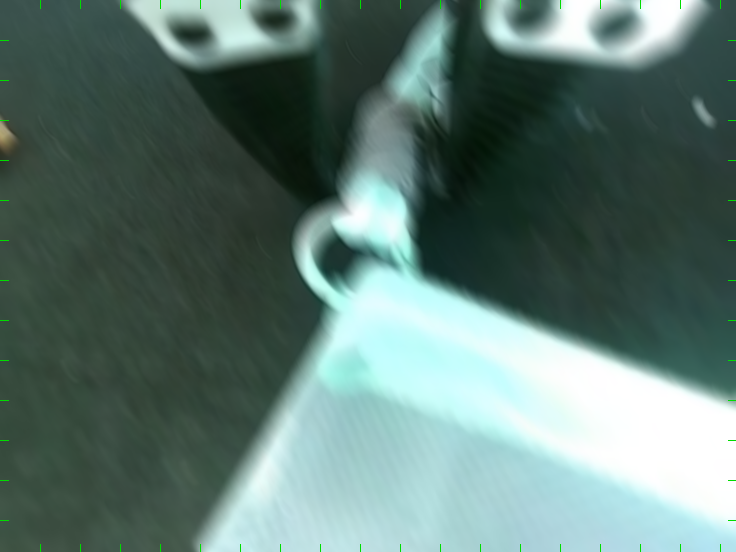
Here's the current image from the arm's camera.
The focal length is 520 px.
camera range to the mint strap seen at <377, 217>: 11.2 centimeters
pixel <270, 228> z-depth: 13.7 centimeters
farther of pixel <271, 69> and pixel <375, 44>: pixel <375, 44>
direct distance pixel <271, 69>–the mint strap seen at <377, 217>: 3.8 centimeters
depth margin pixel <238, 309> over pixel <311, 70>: 3.4 centimeters
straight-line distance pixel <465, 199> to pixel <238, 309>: 7.0 centimeters
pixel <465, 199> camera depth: 14.7 centimeters
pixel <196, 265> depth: 12.7 centimeters
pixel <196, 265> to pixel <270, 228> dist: 2.1 centimeters
